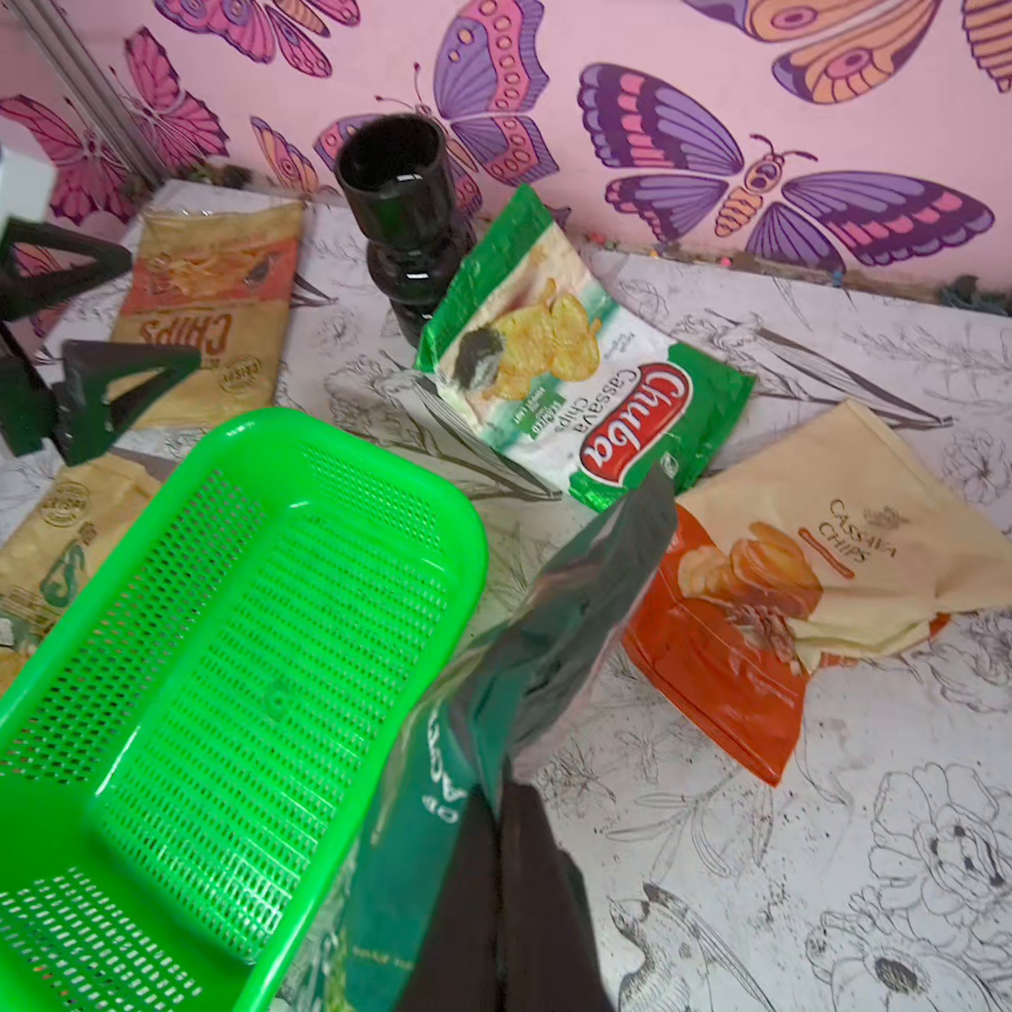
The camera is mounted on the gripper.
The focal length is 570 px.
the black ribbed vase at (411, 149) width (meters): 0.078
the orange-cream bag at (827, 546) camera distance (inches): 17.6
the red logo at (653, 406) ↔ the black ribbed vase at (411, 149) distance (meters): 0.294
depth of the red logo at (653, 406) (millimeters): 510
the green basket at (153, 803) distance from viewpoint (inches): 17.5
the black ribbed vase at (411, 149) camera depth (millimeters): 490
